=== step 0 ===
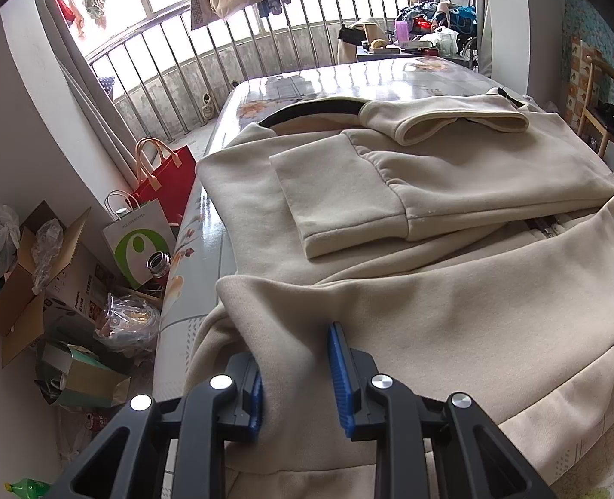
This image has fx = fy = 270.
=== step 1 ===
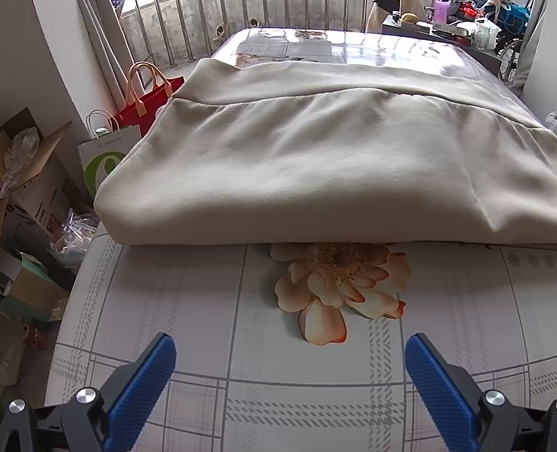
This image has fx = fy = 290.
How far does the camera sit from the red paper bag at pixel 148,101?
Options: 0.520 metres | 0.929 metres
0.929 metres
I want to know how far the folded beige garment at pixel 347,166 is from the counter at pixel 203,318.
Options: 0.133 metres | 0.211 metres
0.133 metres
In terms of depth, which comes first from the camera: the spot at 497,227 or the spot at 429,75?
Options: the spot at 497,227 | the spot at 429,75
the spot at 497,227
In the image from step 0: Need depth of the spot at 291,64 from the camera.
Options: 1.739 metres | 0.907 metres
1.739 metres
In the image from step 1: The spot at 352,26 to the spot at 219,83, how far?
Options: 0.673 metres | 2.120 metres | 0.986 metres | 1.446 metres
2.120 metres
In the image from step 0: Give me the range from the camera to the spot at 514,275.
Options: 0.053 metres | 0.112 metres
0.112 metres
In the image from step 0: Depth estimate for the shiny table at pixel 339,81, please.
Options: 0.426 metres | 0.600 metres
0.426 metres
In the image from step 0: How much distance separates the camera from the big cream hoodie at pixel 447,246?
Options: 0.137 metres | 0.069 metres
0.137 metres
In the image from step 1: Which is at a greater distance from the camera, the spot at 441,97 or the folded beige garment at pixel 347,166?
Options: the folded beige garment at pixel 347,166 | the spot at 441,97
the spot at 441,97
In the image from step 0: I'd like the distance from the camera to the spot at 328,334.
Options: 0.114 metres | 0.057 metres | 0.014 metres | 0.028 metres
0.114 metres
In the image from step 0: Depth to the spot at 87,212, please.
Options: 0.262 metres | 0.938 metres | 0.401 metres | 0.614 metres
0.614 metres
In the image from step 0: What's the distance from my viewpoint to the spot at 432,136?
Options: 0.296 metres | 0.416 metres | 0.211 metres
0.211 metres
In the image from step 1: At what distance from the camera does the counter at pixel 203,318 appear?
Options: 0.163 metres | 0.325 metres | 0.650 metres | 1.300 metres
0.163 metres
